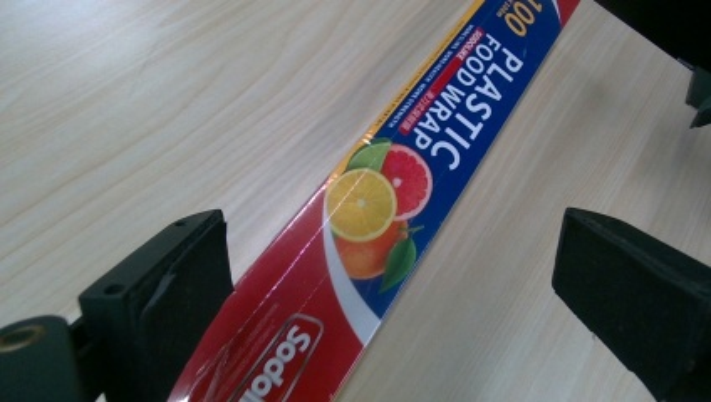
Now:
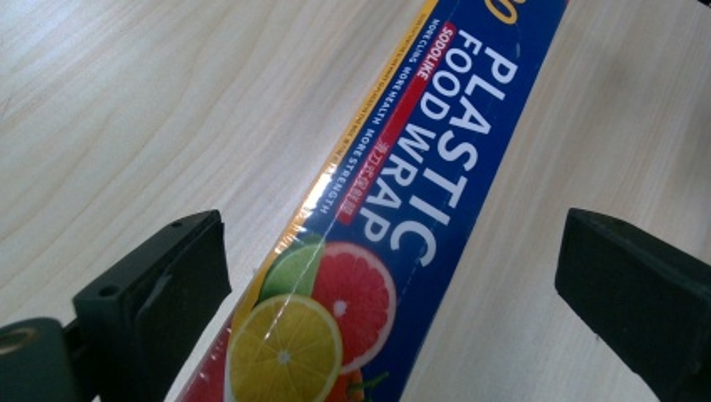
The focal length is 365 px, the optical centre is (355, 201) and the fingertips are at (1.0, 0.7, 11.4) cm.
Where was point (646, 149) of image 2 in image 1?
[616, 149]
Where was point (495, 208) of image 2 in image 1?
[497, 172]
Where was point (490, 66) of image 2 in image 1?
[505, 59]
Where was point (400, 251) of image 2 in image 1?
[437, 157]
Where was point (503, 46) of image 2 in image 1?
[515, 48]
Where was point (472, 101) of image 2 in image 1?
[490, 78]
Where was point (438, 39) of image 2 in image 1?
[472, 37]
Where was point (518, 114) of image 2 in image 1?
[520, 93]
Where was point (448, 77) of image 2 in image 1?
[476, 61]
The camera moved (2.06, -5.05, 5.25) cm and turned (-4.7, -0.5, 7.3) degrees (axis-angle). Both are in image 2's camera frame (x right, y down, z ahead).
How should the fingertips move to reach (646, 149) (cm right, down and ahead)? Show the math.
Match in image 1: (616, 149)
Lens distortion: small
Corrected for the turn = (616, 149) rotated by (4.7, 0.5, -7.3) degrees = (615, 84)
Shift in y = 84 - 149 = -65 px
Pixels from centre = 84 - 201 = -117 px
Depth = (focal length * move down - pixels from centre * move ahead) / shift = (365 * (-5.05) - (-117) * 5.25) / (-65) = (-1843.25 - (-614.25)) / (-65) = -1229 / (-65) = 18.9 cm
Right of the camera = (x - centre x) * depth / focal length = (646 - 355) * 18.9 / 365 = 15.1 cm
Down from the camera = (y - centre y) * depth / focal length = (149 - 201) * 18.9 / 365 = -2.7 cm
Offset = (right, down, depth) - fingertips = (15.1, -2.7, 18.9) - (1.0, 0.7, 11.4) = (14.1, -3.4, 7.5) cm
Between the fingers? no
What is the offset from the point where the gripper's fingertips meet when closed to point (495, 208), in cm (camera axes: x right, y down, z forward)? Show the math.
Match in image 1: (497, 172)
Lens distortion: small
Corrected for the turn = (497, 172) rotated by (4.7, 0.5, -7.3) degrees = (496, 123)
Shift in y = 123 - 208 = -85 px
Pixels from centre = 123 - 201 = -78 px
Depth = (focal length * move down - pixels from centre * move ahead) / shift = (365 * (-5.05) - (-78) * 5.25) / (-85) = (-1843.25 - (-409.5)) / (-85) = -1433.75 / (-85) = 16.9 cm
Right of the camera = (x - centre x) * depth / focal length = (495 - 355) * 16.9 / 365 = 6.5 cm
Down from the camera = (y - centre y) * depth / focal length = (208 - 201) * 16.9 / 365 = 0.3 cm
Offset = (right, down, depth) - fingertips = (6.5, 0.3, 16.9) - (1.0, 0.7, 11.4) = (5.5, -0.4, 5.5) cm
Between the fingers? no
